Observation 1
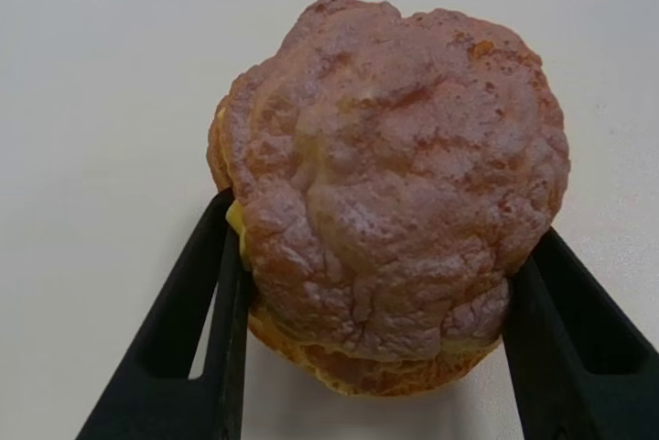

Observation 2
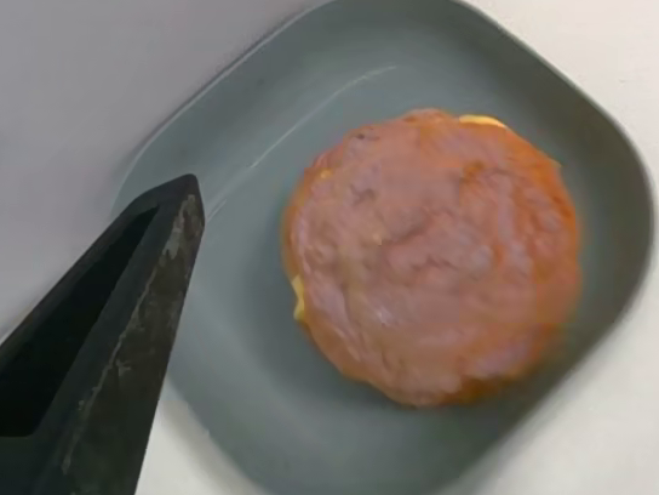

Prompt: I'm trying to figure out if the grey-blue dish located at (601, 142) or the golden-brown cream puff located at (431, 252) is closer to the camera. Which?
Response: the golden-brown cream puff

